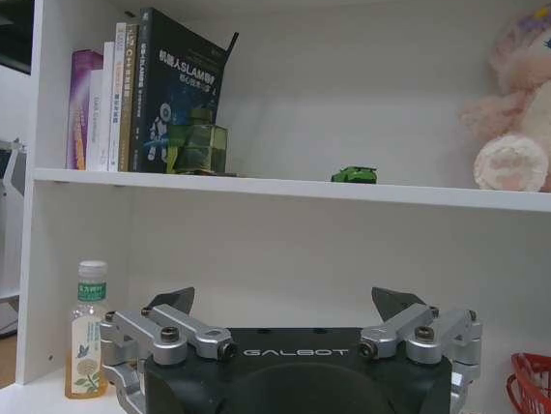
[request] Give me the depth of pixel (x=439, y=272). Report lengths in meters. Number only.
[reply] 0.622
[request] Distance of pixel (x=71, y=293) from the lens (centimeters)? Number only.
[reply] 66.2
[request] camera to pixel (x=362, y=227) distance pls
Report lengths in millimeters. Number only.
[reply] 659
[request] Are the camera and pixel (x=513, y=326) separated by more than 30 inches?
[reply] No.
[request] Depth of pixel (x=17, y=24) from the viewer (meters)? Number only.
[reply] 5.919
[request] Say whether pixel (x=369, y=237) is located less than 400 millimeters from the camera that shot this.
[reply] No.
